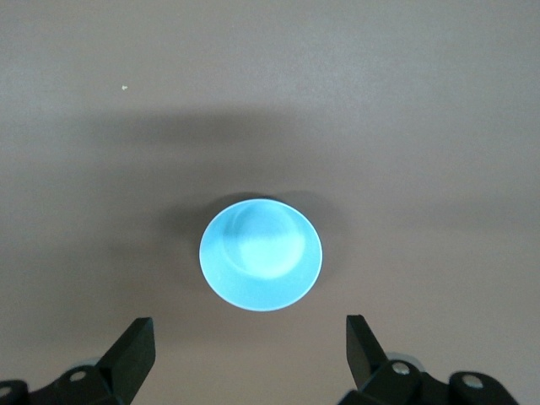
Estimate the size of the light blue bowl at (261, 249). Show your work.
True size ≈ 12.2 cm
Opposite edges: (206, 228), (314, 282)
Size in the image = sqrt((314 - 206)^2 + (282 - 228)^2) = 121 px
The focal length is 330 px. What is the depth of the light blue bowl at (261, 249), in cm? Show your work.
Distance = focal length * true size / size in the image = 330 * 12.2 / 121 = 33.3 cm
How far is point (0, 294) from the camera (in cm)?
38.6
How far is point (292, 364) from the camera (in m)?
0.41
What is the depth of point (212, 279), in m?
0.34
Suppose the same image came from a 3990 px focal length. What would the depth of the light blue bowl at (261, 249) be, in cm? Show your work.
Distance = focal length * true size / size in the image = 3990 * 12.2 / 121 = 402.3 cm
